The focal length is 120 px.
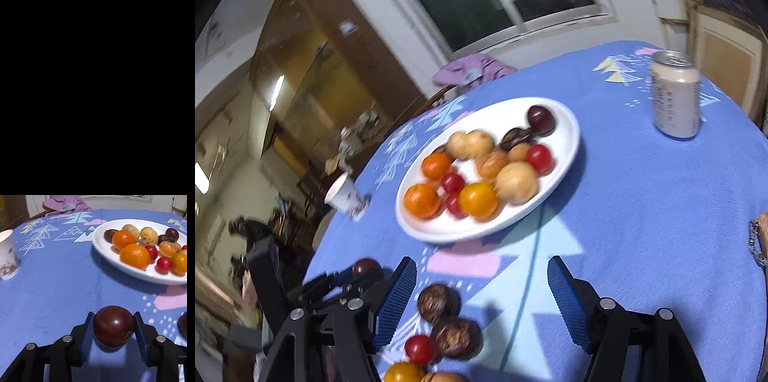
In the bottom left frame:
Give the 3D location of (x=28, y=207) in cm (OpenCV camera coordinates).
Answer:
(-75.3, -86.4, 101.6)

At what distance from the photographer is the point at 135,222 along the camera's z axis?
0.301 metres

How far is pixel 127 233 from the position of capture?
0.691ft

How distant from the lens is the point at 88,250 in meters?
0.256

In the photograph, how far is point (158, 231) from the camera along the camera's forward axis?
29.0cm

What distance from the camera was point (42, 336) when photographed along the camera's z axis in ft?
0.459

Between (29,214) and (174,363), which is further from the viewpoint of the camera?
(29,214)

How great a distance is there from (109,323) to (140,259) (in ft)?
0.358

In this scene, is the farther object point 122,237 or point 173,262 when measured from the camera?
point 122,237

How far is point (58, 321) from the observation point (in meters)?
0.154

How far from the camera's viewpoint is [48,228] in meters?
0.373

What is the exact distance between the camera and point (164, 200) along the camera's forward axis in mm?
1001

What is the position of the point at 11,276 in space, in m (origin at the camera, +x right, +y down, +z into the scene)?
(-0.172, -0.022, 0.217)

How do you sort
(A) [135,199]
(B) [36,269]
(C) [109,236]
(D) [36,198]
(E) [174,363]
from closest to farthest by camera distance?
(E) [174,363], (B) [36,269], (C) [109,236], (D) [36,198], (A) [135,199]

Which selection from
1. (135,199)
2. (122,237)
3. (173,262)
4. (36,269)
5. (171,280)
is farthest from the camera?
(135,199)

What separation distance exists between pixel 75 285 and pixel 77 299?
2.7cm

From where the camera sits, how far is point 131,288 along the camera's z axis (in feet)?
0.596

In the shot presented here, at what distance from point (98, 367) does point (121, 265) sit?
129mm

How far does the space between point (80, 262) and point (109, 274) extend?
0.064m

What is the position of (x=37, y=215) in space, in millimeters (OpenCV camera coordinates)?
(-507, -616, 862)

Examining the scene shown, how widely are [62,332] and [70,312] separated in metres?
0.031

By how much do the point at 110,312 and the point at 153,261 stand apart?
6.25 inches
